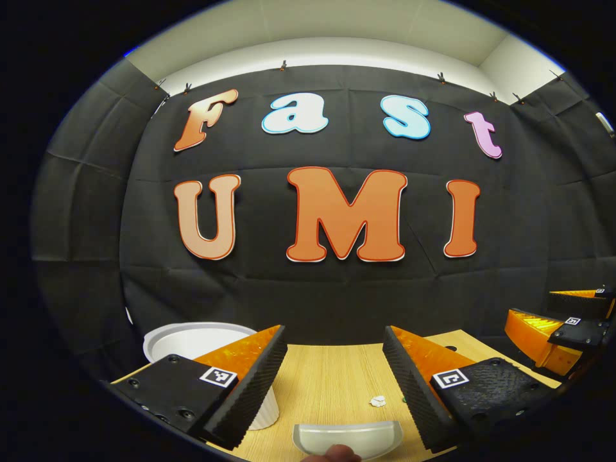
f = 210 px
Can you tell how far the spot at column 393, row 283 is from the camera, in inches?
24.5 in.
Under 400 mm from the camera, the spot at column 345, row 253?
No.
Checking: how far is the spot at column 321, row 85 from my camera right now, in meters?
0.628 m.
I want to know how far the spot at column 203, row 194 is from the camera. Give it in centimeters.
67.7 cm.
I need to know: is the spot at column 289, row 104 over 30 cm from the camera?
Yes.
